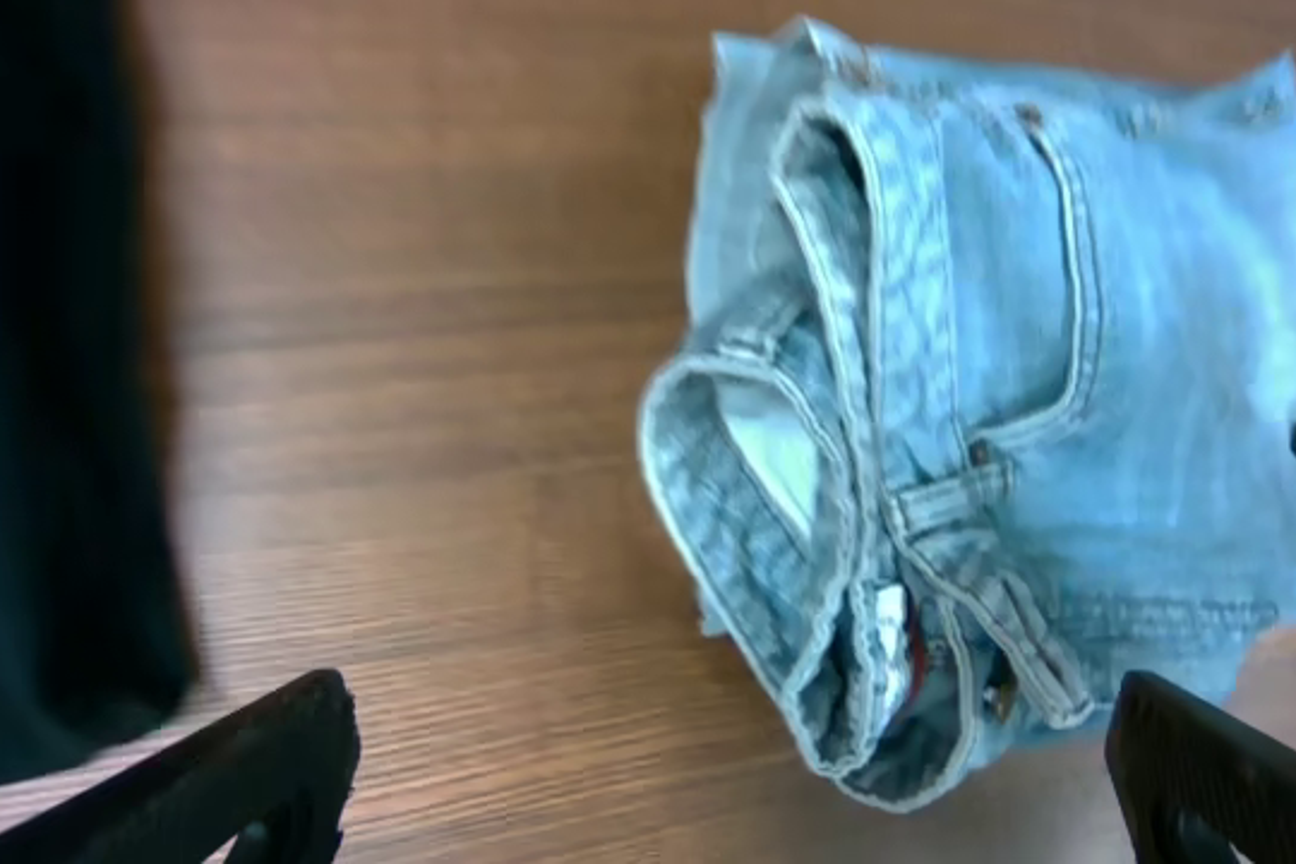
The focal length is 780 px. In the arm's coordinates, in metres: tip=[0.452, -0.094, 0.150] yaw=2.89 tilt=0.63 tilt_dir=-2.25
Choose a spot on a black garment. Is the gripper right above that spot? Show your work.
Black garment: pixel (78, 634)
Spot straight below the gripper: (586, 591)
Error right in the image ≈ -0.125 m
Error up in the image ≈ -0.007 m
Image right, in the arm's axes = (cos(yaw), sin(yaw)) = (cos(2.89), sin(2.89)) = (-0.969, 0.249)
Image up, in the arm's axes = (-sin(yaw), cos(yaw)) = (-0.249, -0.969)
Move = error right × image right + error up × image up = -0.125 × (-0.969, 0.249) + (-0.007) × (-0.249, -0.969) = (0.123, -0.024) m
Goal = tip + move = (0.452, -0.094) + (0.123, -0.024) = (0.575, -0.118) m
Distance to move = √(0.123² + (-0.024)²) = 0.125 m
Lined up (within 0.02 m)? 0.125 ≥ 0.02, so no
